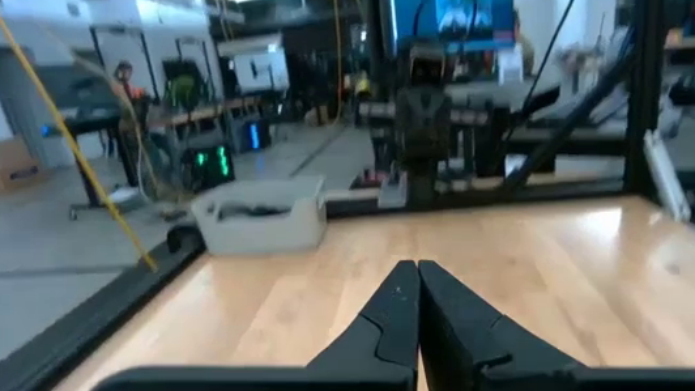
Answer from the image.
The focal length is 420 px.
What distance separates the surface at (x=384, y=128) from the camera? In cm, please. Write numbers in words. Sixty centimetres.
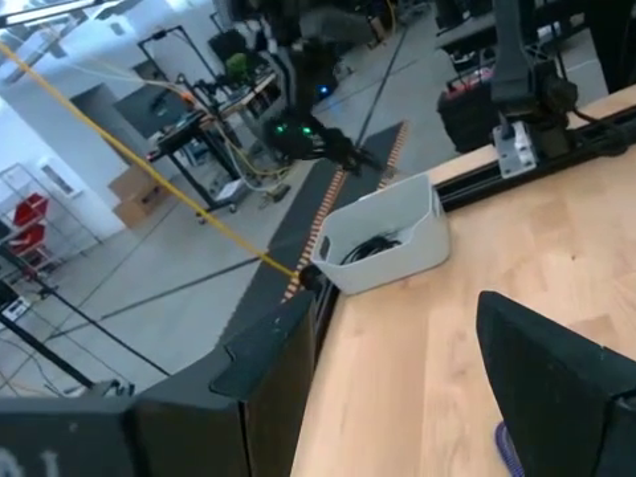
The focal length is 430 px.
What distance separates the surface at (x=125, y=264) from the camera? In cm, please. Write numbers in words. Five hundred six centimetres.
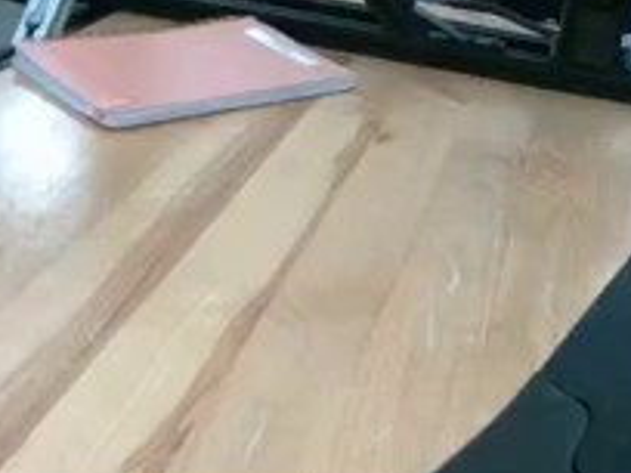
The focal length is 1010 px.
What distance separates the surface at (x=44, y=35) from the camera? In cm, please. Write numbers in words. Seventy-one centimetres.
